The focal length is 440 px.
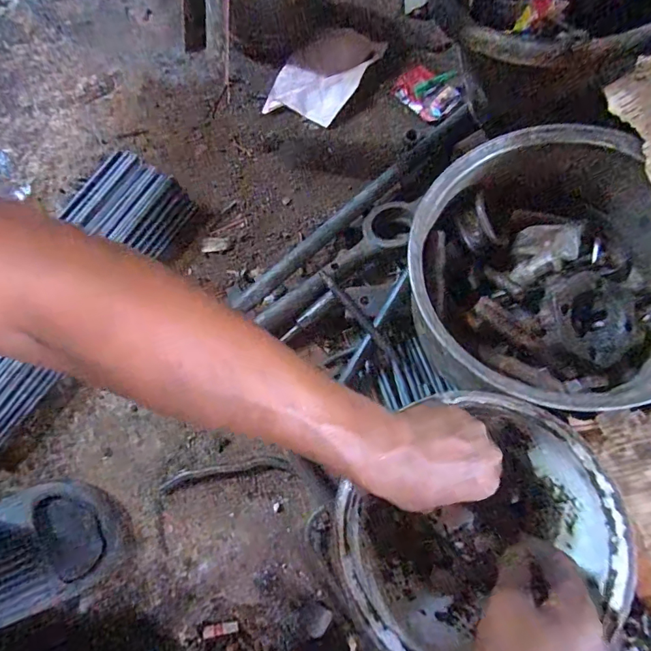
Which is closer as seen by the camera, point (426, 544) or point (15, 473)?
point (426, 544)

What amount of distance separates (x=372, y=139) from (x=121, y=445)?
48.5 centimetres

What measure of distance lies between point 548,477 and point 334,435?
250 mm

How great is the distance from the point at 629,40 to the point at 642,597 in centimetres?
47.7

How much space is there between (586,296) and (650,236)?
90 mm

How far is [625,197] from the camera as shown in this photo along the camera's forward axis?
397mm

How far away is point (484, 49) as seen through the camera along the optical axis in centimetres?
40.4

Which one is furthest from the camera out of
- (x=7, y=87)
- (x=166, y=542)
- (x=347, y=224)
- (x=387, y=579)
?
(x=7, y=87)

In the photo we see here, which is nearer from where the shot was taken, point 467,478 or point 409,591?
point 467,478

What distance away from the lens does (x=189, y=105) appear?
24.04 inches

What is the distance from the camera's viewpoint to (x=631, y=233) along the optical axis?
1.330 ft

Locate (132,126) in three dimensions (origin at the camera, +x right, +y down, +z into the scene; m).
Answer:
(-0.261, -0.270, 0.602)

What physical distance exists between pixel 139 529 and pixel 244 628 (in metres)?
0.143

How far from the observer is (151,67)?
2.046ft

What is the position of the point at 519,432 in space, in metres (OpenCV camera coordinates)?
(0.176, 0.098, 0.404)

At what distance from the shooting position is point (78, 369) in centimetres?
21.1

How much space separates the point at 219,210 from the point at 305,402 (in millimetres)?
381

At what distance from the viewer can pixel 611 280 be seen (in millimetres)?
378

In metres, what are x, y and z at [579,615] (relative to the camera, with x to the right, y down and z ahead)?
(0.158, 0.180, 0.276)

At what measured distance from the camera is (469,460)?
32.8 cm

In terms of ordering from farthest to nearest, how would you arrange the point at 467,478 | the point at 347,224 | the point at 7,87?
1. the point at 7,87
2. the point at 347,224
3. the point at 467,478

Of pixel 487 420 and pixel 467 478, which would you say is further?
pixel 487 420

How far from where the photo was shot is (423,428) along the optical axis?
0.319m
